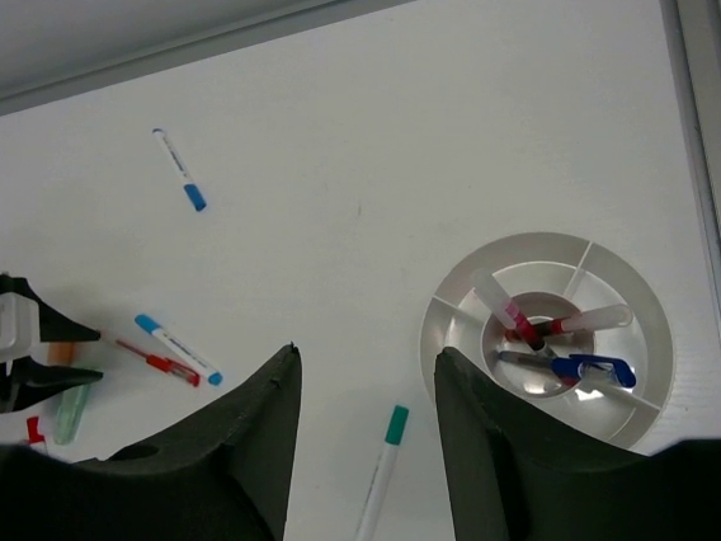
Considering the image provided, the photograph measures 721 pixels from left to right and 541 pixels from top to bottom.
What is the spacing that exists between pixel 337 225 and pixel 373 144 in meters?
0.085

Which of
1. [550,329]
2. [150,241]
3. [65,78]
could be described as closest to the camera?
[550,329]

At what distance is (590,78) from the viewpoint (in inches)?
16.43

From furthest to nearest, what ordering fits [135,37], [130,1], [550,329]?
1. [135,37]
2. [130,1]
3. [550,329]

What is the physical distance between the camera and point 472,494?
9.3cm

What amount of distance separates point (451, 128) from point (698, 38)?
0.695ft

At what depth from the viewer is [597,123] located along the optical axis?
40.6cm

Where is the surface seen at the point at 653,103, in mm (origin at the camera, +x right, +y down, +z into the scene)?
(236, -135, 394)

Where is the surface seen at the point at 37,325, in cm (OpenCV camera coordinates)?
(-24.0, 4.1, 37.5)

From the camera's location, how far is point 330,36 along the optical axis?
52.8 cm

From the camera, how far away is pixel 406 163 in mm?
460

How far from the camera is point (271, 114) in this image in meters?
0.531

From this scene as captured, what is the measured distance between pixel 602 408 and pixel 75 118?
67.4 centimetres

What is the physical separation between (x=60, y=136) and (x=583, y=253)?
64.0 centimetres

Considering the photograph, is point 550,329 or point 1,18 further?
point 1,18

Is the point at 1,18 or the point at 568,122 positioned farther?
the point at 1,18

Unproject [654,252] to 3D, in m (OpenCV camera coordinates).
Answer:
(0.222, -0.014, 0.368)

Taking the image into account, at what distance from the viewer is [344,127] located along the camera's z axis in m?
0.494

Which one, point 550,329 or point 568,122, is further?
point 568,122

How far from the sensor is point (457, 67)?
46.5 cm

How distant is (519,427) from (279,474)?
0.055m

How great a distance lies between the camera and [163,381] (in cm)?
50.0

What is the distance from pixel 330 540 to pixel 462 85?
41.3 centimetres
